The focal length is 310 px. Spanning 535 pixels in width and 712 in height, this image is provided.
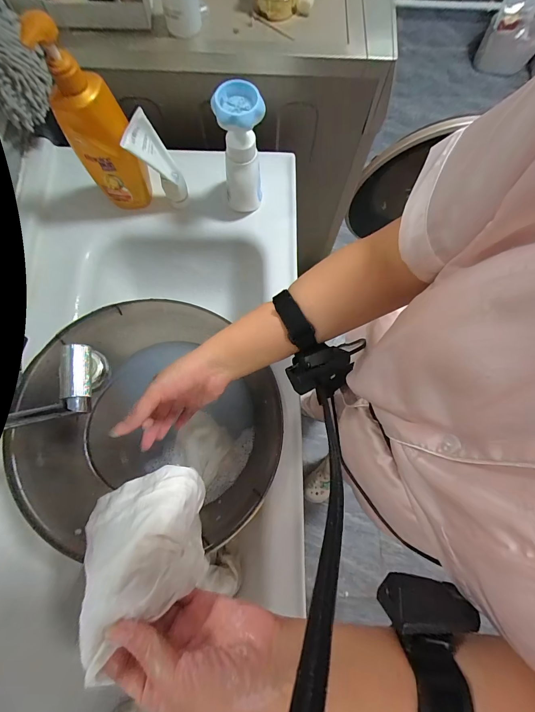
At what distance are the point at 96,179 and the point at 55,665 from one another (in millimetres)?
738

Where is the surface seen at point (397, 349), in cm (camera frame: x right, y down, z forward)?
(11.2, -0.5, 26.9)

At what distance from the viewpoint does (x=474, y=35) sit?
4.565 ft

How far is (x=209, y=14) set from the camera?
1.646ft

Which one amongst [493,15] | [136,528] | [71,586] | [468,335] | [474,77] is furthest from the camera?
[474,77]

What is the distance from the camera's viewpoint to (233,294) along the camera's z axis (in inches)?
27.13

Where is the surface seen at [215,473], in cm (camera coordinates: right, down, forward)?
(-9.0, 20.2, 53.3)

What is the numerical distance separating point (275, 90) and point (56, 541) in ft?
2.565

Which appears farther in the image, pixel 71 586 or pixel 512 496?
pixel 71 586

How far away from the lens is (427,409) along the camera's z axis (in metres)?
0.242

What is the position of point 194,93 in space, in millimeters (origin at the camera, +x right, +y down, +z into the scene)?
(-130, -468, 565)

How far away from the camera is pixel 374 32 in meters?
1.301

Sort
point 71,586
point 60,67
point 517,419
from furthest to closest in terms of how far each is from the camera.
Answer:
point 71,586 > point 60,67 > point 517,419

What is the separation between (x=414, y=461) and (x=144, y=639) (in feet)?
0.771

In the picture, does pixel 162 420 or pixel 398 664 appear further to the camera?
pixel 162 420

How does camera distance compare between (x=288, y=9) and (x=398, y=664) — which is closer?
(x=398, y=664)

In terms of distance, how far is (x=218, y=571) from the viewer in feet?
1.629

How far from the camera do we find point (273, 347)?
33.8 centimetres

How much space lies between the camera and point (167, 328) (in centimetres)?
55.0

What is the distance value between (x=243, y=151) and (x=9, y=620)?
2.507ft

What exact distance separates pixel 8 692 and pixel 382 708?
0.528 meters

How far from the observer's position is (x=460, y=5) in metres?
1.276

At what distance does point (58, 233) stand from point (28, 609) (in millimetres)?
598
